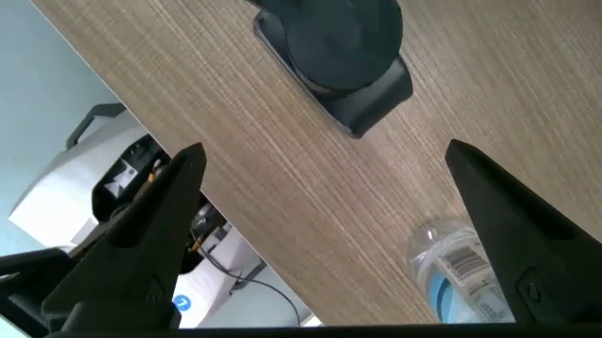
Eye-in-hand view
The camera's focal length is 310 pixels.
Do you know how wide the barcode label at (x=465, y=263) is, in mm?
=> 18 mm.
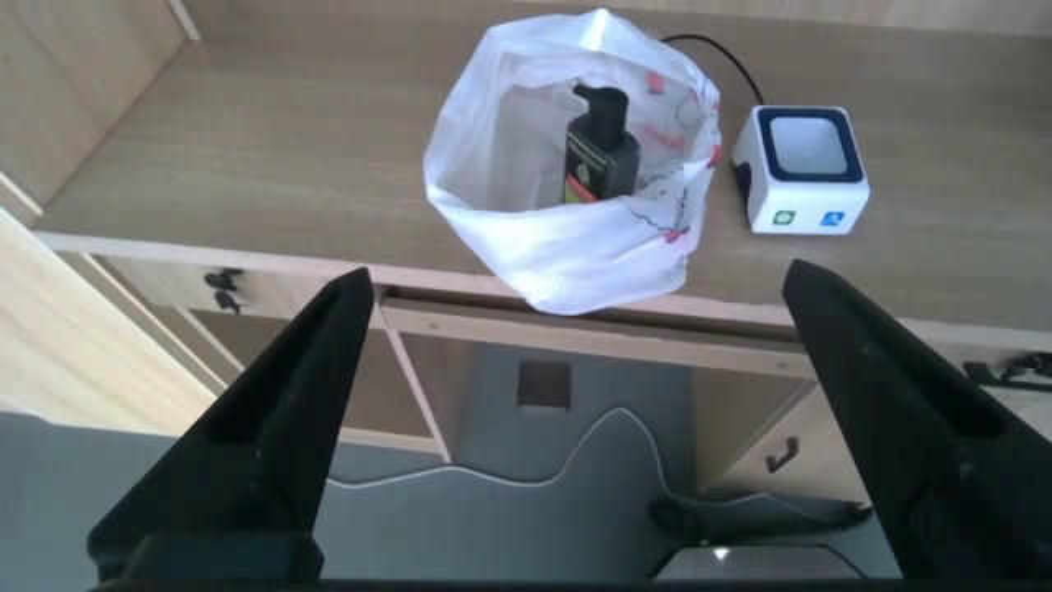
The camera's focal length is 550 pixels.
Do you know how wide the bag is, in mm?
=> 261 mm.
